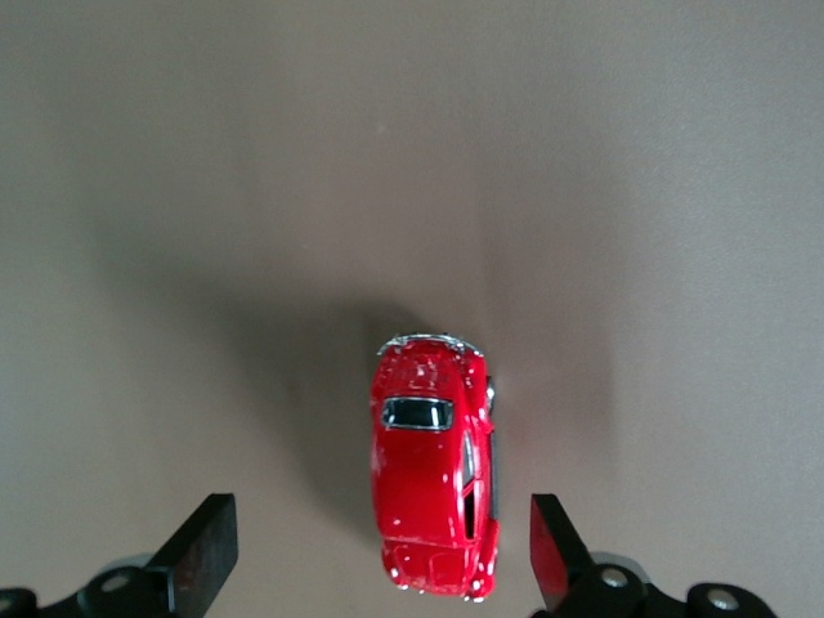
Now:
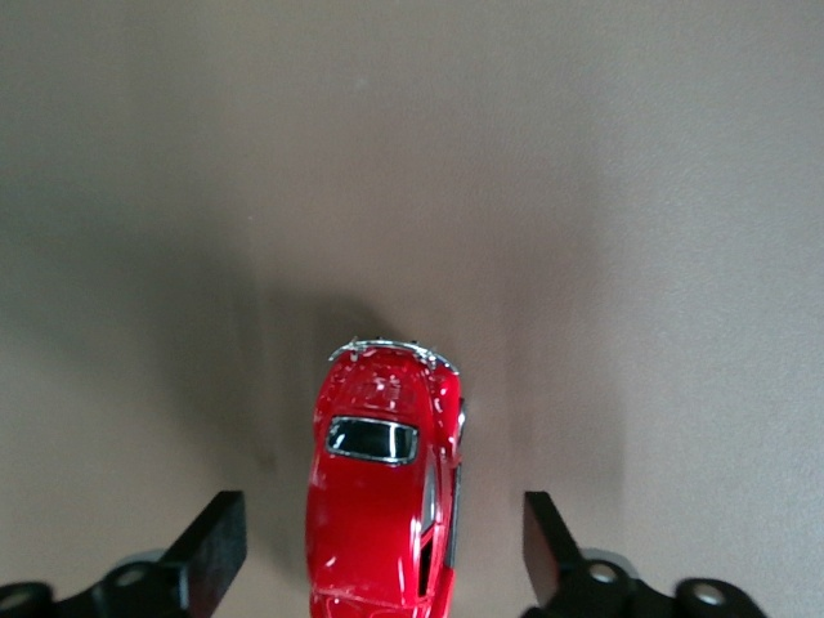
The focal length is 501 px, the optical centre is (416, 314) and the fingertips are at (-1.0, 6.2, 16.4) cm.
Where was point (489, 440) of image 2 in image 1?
[516, 408]
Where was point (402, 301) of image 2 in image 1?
[432, 299]
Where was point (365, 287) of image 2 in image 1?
[400, 290]
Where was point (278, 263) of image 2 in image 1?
[329, 278]
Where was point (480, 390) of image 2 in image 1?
[504, 368]
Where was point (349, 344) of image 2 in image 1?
[393, 340]
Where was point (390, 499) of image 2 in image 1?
[435, 460]
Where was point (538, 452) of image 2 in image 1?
[559, 416]
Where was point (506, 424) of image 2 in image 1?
[529, 394]
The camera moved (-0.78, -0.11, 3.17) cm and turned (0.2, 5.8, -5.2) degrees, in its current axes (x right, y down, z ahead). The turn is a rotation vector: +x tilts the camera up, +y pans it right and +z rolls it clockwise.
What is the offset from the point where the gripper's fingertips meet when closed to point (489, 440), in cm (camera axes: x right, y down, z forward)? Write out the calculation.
Match in image 1: (516, 408)
Lens distortion: small
Corrected for the turn = (516, 408) rotated by (-0.2, -5.8, 5.2) degrees = (455, 415)
Shift in x = 455 - 489 = -34 px
Pixels from centre = 455 - 416 = 39 px
Depth = (focal length * move right - pixels from centre * move ahead) / shift = (501 * (-0.78) - 39 * 3.17) / (-34) = (-390.78 - 123.63) / (-34) = -514.41 / (-34) = 15.1 cm
Right of the camera = (x - centre x) * depth / focal length = (489 - 416) * 15.1 / 501 = 2.2 cm
Down from the camera = (y - centre y) * depth / focal length = (440 - 314) * 15.1 / 501 = 3.8 cm
From the fingertips = (right, down, depth) - fingertips = (2.2, 3.8, 15.1) - (-1.0, 6.2, 16.4) = (3.2, -2.4, -1.3) cm
Between the fingers? no
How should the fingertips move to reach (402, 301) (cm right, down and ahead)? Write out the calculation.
Match in image 1: (432, 299)
Lens distortion: small
Corrected for the turn = (432, 299) rotated by (-0.2, -5.8, 5.2) degrees = (383, 300)
Shift in x = 383 - 402 = -19 px
Pixels from centre = 383 - 416 = -33 px
Depth = (focal length * move right - pixels from centre * move ahead) / shift = (501 * (-0.78) - (-33) * 3.17) / (-19) = (-390.78 - (-104.61)) / (-19) = -286.17 / (-19) = 15.1 cm
Right of the camera = (x - centre x) * depth / focal length = (402 - 416) * 15.1 / 501 = -0.4 cm
Down from the camera = (y - centre y) * depth / focal length = (301 - 314) * 15.1 / 501 = -0.4 cm
From the fingertips = (right, down, depth) - fingertips = (-0.4, -0.4, 15.1) - (-1.0, 6.2, 16.4) = (0.6, -6.6, -1.3) cm
Between the fingers? no
